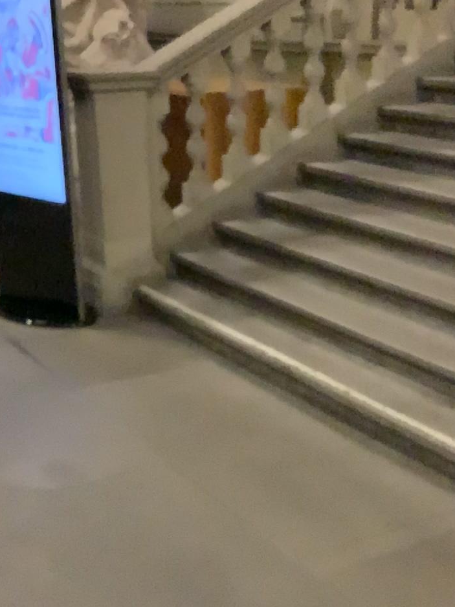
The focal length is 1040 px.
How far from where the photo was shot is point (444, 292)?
4.65m

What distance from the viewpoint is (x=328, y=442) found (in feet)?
13.6

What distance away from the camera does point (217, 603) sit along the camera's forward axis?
3.01 metres

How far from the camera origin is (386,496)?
367 cm

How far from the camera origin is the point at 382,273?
4953mm

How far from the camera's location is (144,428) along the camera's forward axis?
4.30 metres

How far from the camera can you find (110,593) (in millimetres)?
3068

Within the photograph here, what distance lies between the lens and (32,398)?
4.65 meters
